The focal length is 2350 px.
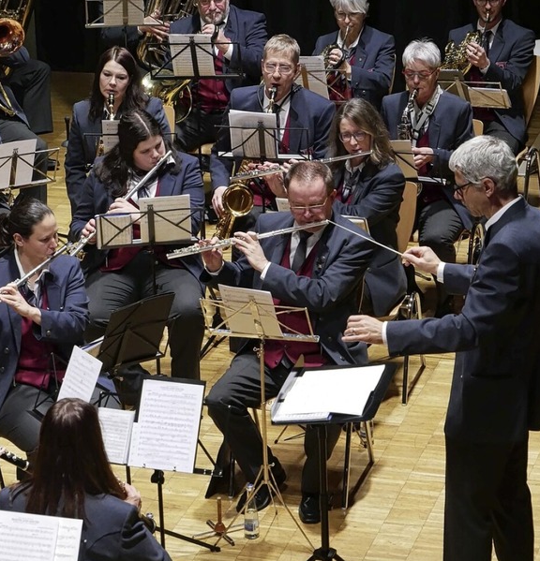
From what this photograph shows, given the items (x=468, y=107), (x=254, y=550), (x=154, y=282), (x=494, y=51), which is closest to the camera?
(x=254, y=550)

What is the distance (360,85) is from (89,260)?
387 cm

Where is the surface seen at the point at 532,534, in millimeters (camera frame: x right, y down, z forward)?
(825, 797, 7374)

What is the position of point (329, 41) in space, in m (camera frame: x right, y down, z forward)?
(0.38, -1.54, 15.10)

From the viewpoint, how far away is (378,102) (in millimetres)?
14933

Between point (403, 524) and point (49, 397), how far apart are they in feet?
4.84

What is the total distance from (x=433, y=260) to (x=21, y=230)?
2238 millimetres

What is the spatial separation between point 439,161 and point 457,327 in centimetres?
539

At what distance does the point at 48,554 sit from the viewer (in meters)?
5.84

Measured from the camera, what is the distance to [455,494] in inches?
285

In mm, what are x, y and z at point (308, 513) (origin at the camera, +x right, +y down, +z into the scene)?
(153, 916, 9219)

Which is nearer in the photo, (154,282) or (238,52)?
(154,282)

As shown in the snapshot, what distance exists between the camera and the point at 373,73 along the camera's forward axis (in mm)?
14628

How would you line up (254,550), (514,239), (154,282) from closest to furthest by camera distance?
(514,239) → (254,550) → (154,282)

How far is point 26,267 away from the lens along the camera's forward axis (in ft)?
30.7

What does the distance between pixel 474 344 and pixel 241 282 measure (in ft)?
10.7

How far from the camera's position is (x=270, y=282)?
9.35m

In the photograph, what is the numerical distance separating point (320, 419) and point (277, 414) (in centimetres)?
21

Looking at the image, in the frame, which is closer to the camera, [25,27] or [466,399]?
[466,399]

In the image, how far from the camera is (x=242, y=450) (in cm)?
930

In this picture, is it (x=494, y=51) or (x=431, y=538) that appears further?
(x=494, y=51)

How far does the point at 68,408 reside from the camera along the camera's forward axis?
20.3ft

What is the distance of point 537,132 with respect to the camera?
17.8 meters
